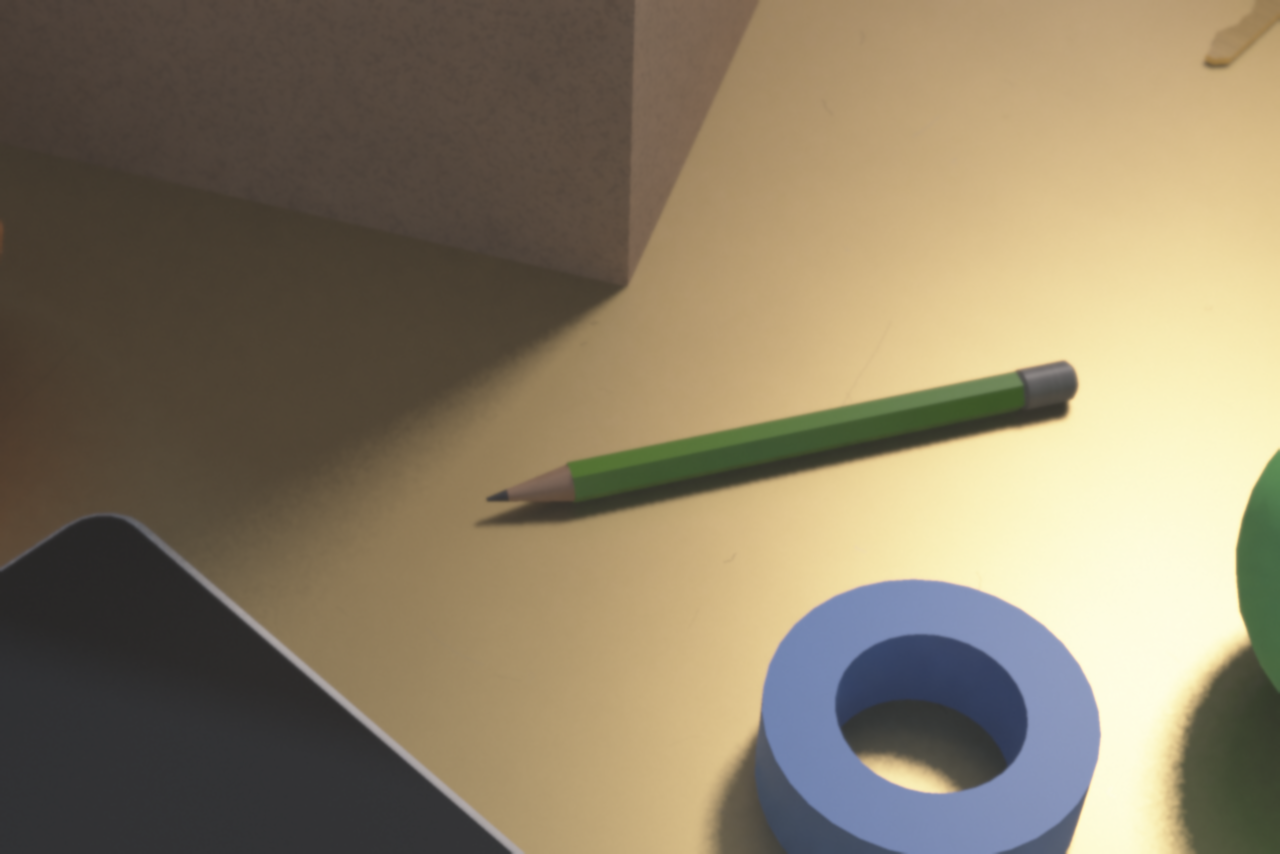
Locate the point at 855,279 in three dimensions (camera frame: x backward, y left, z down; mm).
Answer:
(-447, -46, -31)

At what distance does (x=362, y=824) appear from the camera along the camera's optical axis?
34.4 centimetres

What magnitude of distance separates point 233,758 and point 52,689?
0.035 meters

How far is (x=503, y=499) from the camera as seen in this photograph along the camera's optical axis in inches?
15.64

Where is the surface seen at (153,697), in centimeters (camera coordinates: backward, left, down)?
(-36.0, 8.3, 4.6)

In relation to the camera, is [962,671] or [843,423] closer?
[962,671]

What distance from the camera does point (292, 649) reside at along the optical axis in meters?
0.378

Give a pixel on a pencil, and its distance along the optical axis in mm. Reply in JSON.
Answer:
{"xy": [799, 435], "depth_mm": 407}

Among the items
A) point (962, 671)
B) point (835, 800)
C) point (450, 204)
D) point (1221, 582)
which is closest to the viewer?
point (835, 800)

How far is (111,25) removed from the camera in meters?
0.436

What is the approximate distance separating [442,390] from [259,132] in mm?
72

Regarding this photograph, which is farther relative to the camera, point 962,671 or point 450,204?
point 450,204

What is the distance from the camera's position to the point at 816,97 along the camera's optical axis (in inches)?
19.27

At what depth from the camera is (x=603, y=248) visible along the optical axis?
439 mm

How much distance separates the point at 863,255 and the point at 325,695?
0.160 m

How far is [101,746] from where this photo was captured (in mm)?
353

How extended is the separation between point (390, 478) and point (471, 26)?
0.089 m

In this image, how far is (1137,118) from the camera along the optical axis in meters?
0.487
